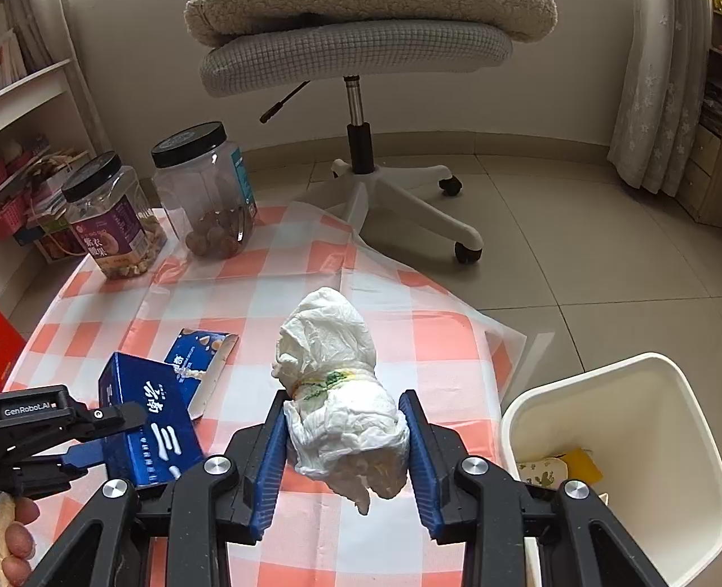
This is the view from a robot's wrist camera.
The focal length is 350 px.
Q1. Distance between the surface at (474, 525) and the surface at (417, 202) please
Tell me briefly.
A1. ~71.5 cm

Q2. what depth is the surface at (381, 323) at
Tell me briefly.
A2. Around 31.6 cm.

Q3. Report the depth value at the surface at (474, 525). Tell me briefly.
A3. 6.0 cm.

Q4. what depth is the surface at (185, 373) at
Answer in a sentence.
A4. It's roughly 27.6 cm from the lens.

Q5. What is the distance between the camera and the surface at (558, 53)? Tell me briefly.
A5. 86.1 cm from the camera.

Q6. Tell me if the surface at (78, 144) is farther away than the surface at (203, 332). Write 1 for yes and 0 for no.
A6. 1

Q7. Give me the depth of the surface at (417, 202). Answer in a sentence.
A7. The camera is 72.5 cm from the surface at (417, 202).

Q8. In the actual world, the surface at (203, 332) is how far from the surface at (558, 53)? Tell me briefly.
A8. Just about 135.6 cm.

